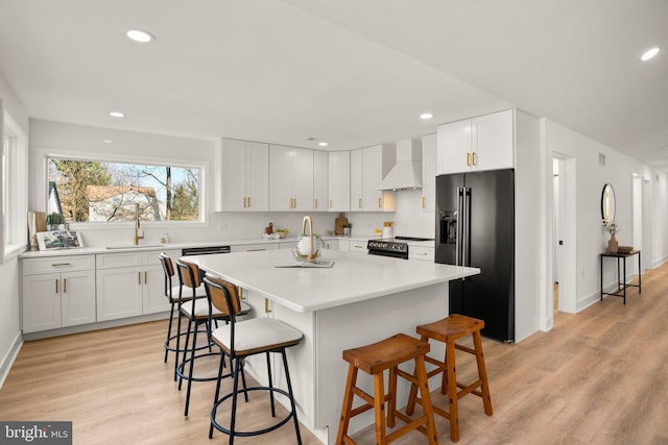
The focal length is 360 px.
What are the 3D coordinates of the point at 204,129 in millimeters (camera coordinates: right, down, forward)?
(-1681, -1202, 4629)

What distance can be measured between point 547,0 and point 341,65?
130 cm

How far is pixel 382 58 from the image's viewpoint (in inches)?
99.4

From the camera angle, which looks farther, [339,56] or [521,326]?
[521,326]

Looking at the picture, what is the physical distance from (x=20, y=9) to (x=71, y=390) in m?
2.54

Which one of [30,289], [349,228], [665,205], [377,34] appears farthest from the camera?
[665,205]

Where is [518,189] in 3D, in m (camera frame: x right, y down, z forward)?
(1.86, -0.34, 3.62)

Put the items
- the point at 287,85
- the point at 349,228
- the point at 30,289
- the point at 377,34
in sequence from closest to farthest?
the point at 377,34, the point at 287,85, the point at 30,289, the point at 349,228

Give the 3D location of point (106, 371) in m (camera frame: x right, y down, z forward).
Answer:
(-1.90, 1.25, 3.00)

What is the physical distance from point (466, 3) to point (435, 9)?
0.16 metres

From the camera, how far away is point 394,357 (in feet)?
5.93

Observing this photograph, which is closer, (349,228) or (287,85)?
(287,85)

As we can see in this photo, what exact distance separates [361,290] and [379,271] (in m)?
0.64

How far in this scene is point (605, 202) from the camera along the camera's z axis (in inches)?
217

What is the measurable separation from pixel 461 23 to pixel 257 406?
277cm

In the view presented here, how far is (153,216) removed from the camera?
4938 millimetres

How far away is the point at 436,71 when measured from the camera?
8.93 feet

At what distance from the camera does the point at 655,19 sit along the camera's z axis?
2357mm

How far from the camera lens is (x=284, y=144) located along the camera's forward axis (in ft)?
18.3

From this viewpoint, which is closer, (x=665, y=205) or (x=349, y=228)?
(x=349, y=228)

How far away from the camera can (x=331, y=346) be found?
2021mm

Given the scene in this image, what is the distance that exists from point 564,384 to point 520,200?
1.72 m

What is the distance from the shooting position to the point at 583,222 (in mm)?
4863
